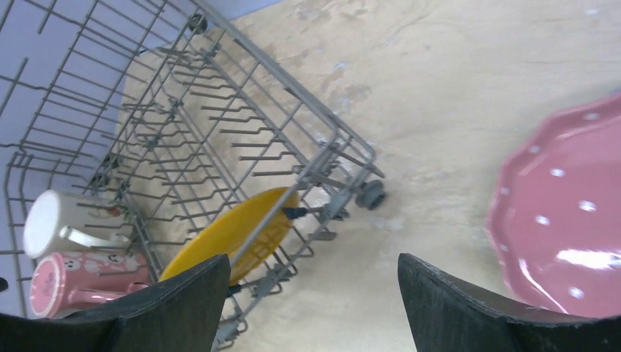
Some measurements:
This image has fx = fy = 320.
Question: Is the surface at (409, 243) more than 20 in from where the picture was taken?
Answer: no

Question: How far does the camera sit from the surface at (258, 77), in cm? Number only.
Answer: 50.0

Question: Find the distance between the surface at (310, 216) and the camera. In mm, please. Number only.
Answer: 400

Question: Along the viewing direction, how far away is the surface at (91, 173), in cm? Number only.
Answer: 65.0

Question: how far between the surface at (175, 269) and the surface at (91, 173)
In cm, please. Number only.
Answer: 56.6

